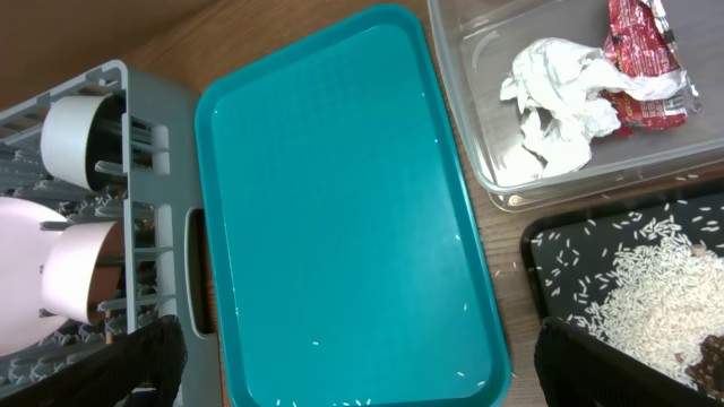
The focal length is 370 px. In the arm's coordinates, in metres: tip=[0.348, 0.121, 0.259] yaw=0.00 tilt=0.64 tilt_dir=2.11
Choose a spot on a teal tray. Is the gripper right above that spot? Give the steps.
Teal tray: pixel (355, 299)
Where the gripper would land: (462, 268)
Error right in the image ≈ -0.107 m
Error up in the image ≈ -0.034 m
Image right, in the arm's axes = (cos(yaw), sin(yaw)) = (cos(0.00), sin(0.00)) = (1.000, 0.000)
Image up, in the arm's axes = (-sin(yaw), cos(yaw)) = (0.000, 1.000)
Move = error right * image right + error up * image up = -0.107 * (1.000, 0.000) + (-0.034) * (0.000, 1.000) = (-0.107, -0.034) m
Goal = tip + move = (0.348, 0.121) + (-0.107, -0.034) = (0.241, 0.087) m
Length of the move = sqrt((-0.107)^2 + (-0.034)^2) = 0.112 m
Lined up (within 0.02 m)? 0.112 >= 0.02, so no
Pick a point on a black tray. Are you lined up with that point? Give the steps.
Black tray: pixel (703, 196)
Where the gripper would land: (462, 268)
Error right in the image ≈ 0.181 m
Error up in the image ≈ 0.060 m
Image right, in the arm's axes = (cos(yaw), sin(yaw)) = (cos(0.00), sin(0.00)) = (1.000, 0.000)
Image up, in the arm's axes = (-sin(yaw), cos(yaw)) = (0.000, 1.000)
Move = error right * image right + error up * image up = 0.181 * (1.000, 0.000) + 0.060 * (0.000, 1.000) = (0.181, 0.060) m
Goal = tip + move = (0.348, 0.121) + (0.181, 0.060) = (0.529, 0.181) m
Length of the move = sqrt(0.181^2 + 0.060^2) = 0.191 m
Lined up (within 0.02 m)? 0.191 >= 0.02, so no
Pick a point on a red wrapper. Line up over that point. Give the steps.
Red wrapper: pixel (639, 51)
Where the gripper would land: (462, 268)
Error right in the image ≈ 0.140 m
Error up in the image ≈ 0.170 m
Image right, in the arm's axes = (cos(yaw), sin(yaw)) = (cos(0.00), sin(0.00)) = (1.000, 0.000)
Image up, in the arm's axes = (-sin(yaw), cos(yaw)) = (0.000, 1.000)
Move = error right * image right + error up * image up = 0.140 * (1.000, 0.000) + 0.170 * (0.000, 1.000) = (0.140, 0.170) m
Goal = tip + move = (0.348, 0.121) + (0.140, 0.170) = (0.488, 0.291) m
Length of the move = sqrt(0.140^2 + 0.170^2) = 0.220 m
Lined up to begin with (within 0.02 m)? 0.220 >= 0.02, so no
